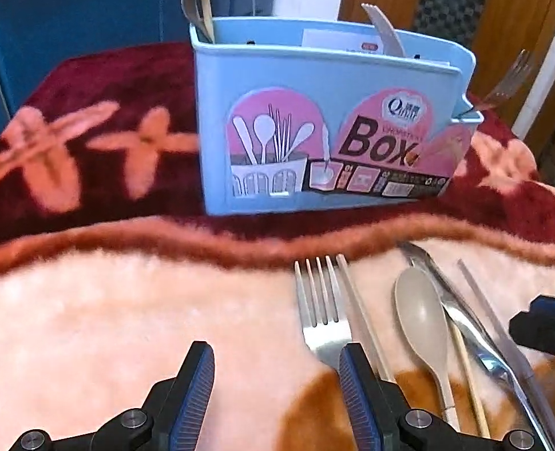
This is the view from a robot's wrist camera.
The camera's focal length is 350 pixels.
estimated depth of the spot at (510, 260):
21.5 cm.
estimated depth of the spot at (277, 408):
14.2 cm.
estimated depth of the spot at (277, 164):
19.7 cm.
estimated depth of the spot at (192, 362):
10.7 cm.
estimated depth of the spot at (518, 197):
26.2 cm.
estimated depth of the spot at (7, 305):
15.5 cm.
